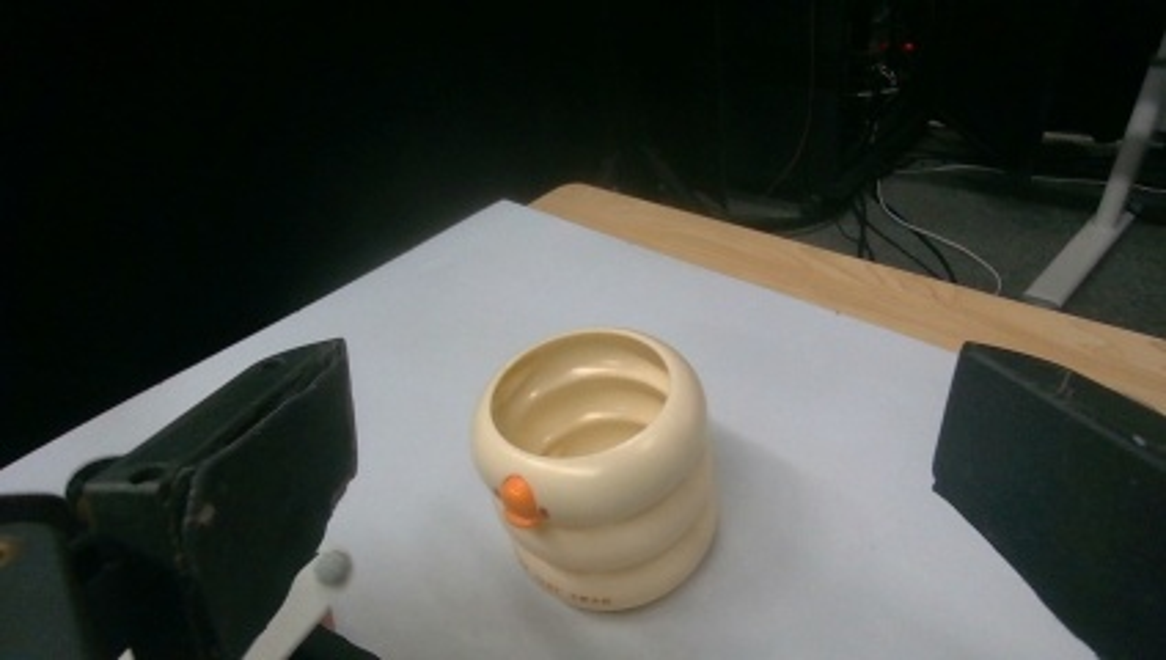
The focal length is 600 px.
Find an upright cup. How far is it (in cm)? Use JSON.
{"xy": [595, 460], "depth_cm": 22.2}
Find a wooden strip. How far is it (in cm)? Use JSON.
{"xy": [851, 276], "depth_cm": 47.5}
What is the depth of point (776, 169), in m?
1.594
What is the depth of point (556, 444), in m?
0.313
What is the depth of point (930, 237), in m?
1.538
